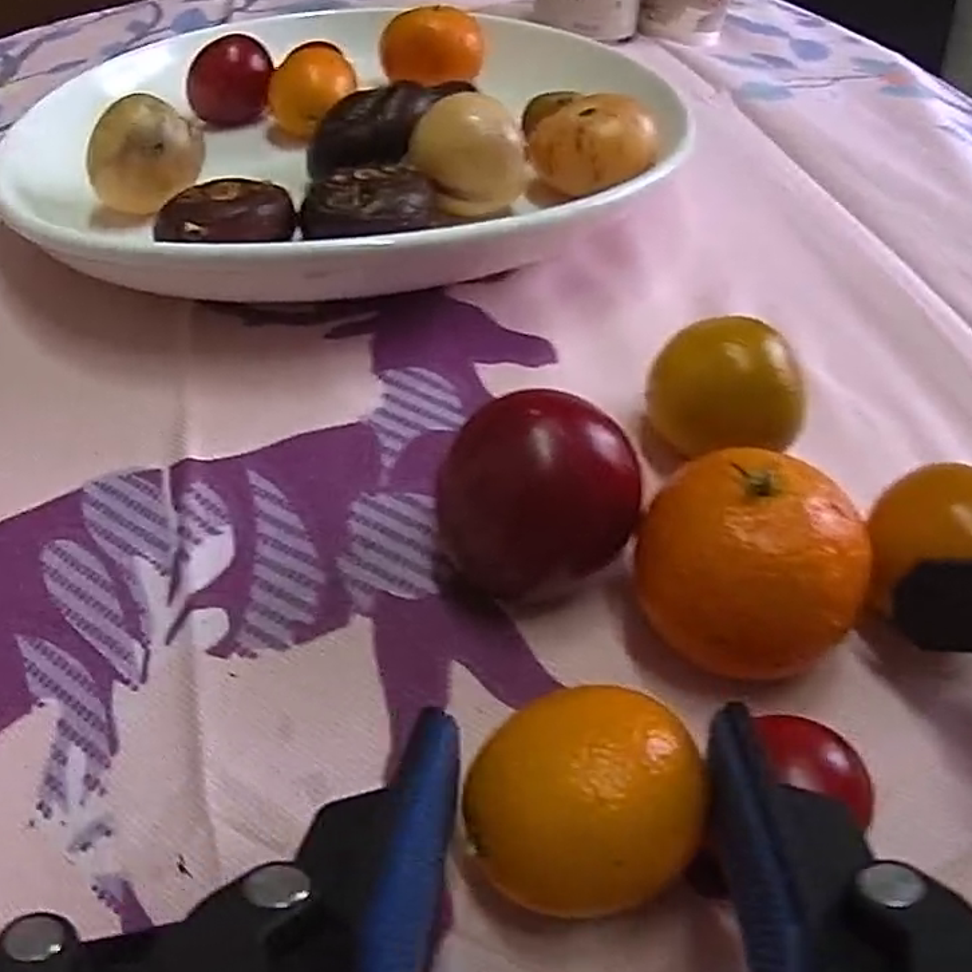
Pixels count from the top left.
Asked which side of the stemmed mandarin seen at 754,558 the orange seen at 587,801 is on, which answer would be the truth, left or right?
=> left
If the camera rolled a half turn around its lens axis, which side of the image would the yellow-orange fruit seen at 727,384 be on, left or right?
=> left
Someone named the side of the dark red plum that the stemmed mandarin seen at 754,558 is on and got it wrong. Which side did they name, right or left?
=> left
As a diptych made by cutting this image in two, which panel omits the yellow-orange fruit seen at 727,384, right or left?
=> left
